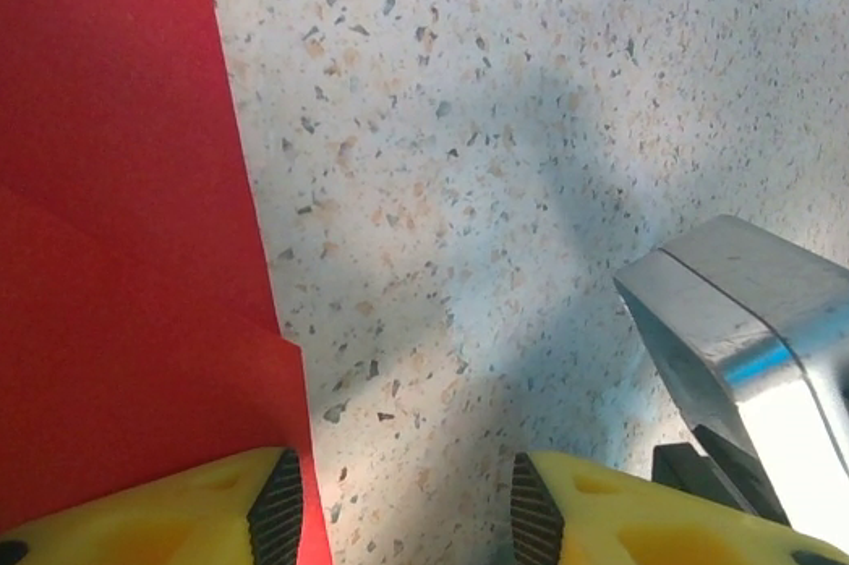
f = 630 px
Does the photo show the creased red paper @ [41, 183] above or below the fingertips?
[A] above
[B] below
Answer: A
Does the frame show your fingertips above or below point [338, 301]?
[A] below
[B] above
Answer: A
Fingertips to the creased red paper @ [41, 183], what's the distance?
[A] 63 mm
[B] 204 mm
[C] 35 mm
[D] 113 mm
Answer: A
